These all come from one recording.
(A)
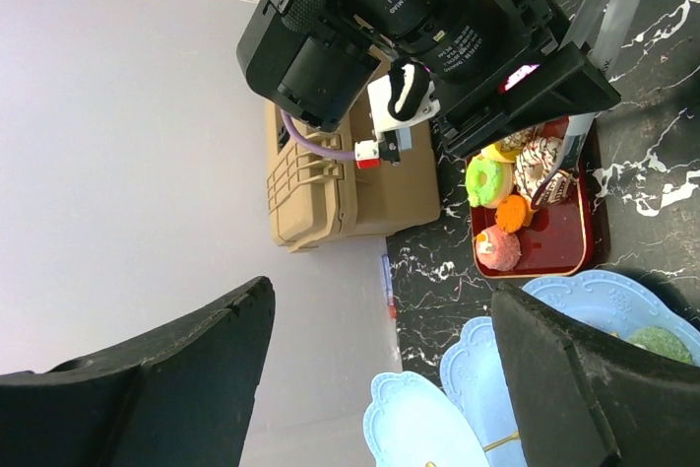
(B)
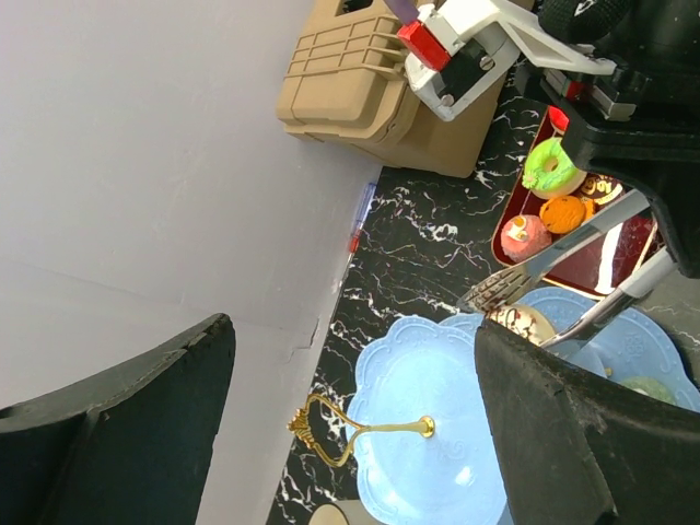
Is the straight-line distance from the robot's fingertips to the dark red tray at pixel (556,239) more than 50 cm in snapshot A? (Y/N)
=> N
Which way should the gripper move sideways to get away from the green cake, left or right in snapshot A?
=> left
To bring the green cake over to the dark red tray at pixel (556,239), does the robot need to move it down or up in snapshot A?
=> up
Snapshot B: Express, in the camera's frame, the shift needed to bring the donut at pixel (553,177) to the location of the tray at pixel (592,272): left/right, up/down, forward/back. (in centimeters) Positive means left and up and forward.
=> -2.9, -10.1, -2.4
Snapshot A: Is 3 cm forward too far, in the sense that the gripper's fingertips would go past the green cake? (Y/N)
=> N
